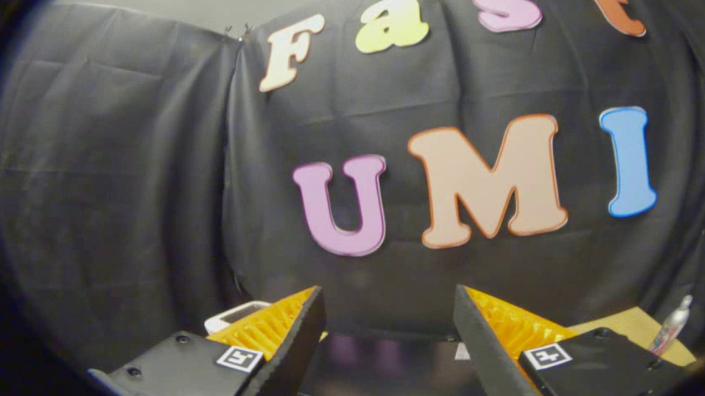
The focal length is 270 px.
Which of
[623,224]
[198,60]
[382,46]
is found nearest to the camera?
[623,224]

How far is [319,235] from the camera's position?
787mm

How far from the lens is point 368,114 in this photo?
69.2 cm

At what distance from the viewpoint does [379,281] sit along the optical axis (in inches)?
27.88

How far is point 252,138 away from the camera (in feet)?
2.911

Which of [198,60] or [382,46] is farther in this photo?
[198,60]

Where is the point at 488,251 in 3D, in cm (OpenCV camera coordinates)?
(31.6, 15.2, 58.0)

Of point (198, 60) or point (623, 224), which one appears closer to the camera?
point (623, 224)

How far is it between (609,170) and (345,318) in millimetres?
860

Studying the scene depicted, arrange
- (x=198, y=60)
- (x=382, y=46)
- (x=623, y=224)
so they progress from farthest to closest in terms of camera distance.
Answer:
1. (x=198, y=60)
2. (x=382, y=46)
3. (x=623, y=224)

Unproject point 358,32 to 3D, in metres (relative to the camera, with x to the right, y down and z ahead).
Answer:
(-0.004, -0.590, 0.710)

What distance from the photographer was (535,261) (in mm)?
529

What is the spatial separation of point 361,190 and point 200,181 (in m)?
0.557

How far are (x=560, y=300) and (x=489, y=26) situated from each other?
0.869 metres

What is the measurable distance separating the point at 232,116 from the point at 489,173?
88.7cm

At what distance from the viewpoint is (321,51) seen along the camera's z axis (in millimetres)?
770

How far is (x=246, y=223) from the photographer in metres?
0.876

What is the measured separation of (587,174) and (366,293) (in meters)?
0.674

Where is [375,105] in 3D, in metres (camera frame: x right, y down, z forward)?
(0.056, -0.281, 0.682)

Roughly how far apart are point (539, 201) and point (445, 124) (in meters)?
0.308

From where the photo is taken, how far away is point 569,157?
46.8cm

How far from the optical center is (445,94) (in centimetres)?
59.3

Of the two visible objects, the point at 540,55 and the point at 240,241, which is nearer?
the point at 540,55
